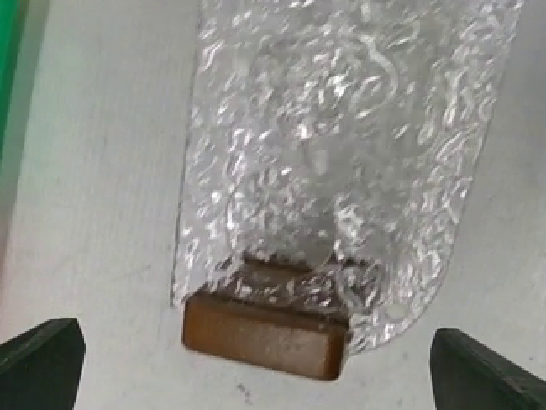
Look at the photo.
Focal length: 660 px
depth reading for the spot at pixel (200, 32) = 29.9 cm.
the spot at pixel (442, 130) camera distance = 28.0 cm.
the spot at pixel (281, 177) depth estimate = 30.0 cm.
